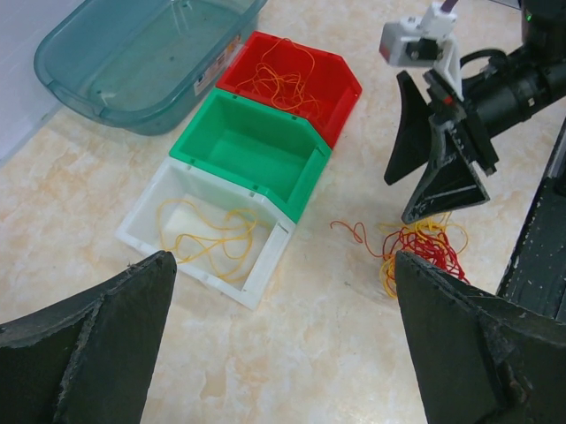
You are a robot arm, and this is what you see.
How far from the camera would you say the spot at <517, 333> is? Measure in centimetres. 7.2 cm
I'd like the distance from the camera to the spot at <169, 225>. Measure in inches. 20.7 in
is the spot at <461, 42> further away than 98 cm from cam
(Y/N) N
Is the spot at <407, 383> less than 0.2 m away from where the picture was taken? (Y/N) N
